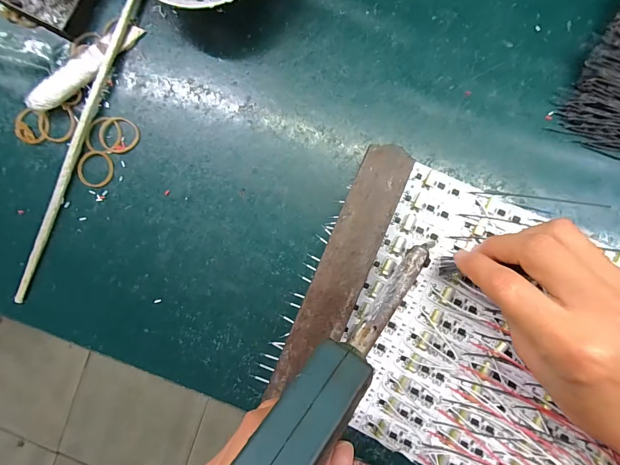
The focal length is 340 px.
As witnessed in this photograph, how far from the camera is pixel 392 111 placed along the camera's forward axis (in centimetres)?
25.0

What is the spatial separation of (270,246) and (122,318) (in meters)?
0.133

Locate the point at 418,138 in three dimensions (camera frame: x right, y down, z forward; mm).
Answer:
(80, -70, 250)

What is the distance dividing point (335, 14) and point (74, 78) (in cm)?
20.6

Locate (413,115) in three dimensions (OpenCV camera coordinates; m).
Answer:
(0.077, -0.087, 0.249)

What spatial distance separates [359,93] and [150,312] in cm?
23.4

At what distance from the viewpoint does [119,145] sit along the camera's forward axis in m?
0.267

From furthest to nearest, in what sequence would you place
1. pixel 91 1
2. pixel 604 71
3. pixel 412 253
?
pixel 91 1 > pixel 604 71 > pixel 412 253

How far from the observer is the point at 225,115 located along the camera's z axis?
10.23 inches

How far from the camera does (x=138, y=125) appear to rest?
0.877 ft

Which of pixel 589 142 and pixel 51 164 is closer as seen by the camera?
pixel 589 142

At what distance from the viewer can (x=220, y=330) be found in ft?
0.858

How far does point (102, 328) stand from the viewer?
26.8cm

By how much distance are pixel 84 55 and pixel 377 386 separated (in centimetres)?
33.8

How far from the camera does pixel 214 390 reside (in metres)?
0.262

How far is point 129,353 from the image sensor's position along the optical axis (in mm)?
269

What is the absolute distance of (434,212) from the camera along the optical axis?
0.247 meters

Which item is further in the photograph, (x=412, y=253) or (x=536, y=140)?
(x=536, y=140)

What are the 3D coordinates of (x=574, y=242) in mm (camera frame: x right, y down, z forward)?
(138, 5, 175)

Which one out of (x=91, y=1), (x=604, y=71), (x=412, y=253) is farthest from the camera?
(x=91, y=1)

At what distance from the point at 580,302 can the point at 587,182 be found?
124mm

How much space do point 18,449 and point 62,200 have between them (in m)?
1.218

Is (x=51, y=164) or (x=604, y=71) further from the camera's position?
(x=51, y=164)
